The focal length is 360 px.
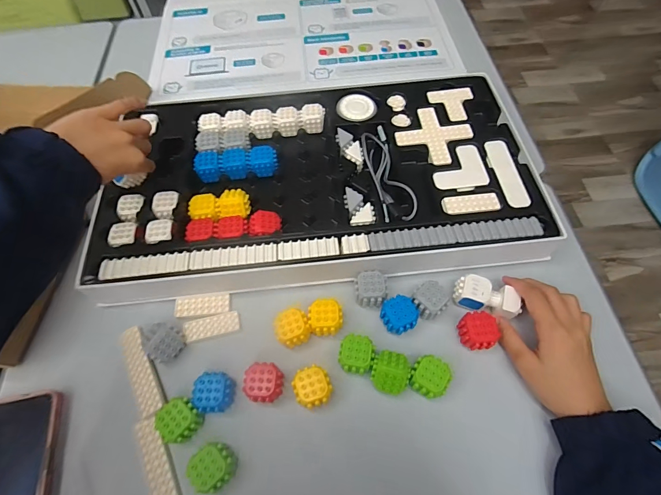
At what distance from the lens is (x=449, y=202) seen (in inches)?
17.22

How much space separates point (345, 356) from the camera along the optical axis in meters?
0.364

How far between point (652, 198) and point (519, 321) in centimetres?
121.8

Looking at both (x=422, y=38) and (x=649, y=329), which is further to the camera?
(x=649, y=329)

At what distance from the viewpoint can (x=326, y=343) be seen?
1.316ft

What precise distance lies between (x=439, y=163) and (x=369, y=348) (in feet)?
0.844

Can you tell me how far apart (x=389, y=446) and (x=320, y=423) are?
0.073 meters

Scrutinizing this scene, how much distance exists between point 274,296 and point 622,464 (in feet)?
1.183

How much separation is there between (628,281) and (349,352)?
3.744 feet

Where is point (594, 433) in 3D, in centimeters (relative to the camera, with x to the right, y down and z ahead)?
(23.2, 16.4, 31.6)

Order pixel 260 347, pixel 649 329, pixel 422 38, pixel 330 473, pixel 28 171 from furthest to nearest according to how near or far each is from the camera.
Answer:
pixel 649 329 > pixel 422 38 > pixel 260 347 > pixel 330 473 > pixel 28 171

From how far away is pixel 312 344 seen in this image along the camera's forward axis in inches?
15.83

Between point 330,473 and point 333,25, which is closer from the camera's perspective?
point 330,473

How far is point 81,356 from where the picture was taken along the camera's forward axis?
40.6 cm

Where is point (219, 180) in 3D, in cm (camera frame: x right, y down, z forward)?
(-15.4, -9.2, 49.6)

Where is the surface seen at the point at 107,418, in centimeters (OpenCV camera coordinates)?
(-23.3, 17.9, 37.5)

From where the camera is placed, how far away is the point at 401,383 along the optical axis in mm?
350

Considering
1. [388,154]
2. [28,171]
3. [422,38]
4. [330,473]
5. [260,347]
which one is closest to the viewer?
[28,171]

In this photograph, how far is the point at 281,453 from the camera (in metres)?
0.371

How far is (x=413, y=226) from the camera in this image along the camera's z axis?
0.420 meters

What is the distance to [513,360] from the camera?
1.223ft

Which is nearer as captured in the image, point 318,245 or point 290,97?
point 318,245

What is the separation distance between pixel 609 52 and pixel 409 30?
149.7cm
